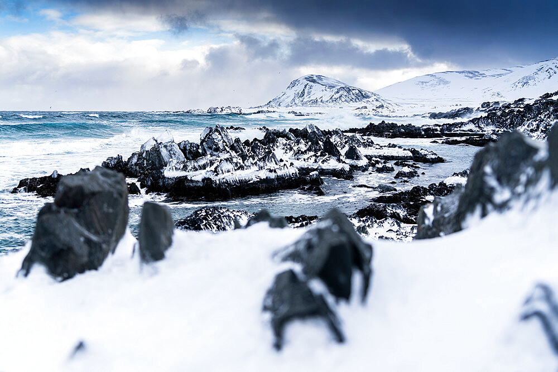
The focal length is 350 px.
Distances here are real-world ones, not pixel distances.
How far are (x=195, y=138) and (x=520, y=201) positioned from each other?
37.4m

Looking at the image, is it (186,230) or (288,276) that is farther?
(186,230)

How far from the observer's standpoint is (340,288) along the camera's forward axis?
3.46m

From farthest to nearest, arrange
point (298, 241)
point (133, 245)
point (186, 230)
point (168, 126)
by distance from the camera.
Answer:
point (168, 126) → point (186, 230) → point (133, 245) → point (298, 241)

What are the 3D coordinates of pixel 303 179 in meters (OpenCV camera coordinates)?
(1.42, -0.39, 20.73)

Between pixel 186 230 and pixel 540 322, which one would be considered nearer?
pixel 540 322

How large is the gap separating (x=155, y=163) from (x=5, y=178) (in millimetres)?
7901

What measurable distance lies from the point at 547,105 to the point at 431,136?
13184 millimetres

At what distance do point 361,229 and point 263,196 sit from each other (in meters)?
8.91

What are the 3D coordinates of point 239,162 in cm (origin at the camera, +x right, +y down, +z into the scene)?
(-222, -130, 1973)

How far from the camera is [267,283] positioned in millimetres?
3922

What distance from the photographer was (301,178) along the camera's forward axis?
2075 centimetres

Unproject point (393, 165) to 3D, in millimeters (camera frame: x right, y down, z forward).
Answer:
(8650, -1557, 26750)

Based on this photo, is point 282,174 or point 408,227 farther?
point 282,174

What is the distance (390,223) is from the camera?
1140cm

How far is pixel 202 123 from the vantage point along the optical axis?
62656 millimetres

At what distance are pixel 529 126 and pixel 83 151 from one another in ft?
154

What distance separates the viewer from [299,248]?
153 inches

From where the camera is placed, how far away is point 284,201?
1739 centimetres

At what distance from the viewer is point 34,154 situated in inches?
1091

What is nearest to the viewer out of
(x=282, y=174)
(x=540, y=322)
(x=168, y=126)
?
(x=540, y=322)

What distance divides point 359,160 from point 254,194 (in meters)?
10.6

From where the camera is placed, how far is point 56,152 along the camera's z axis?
2895 cm
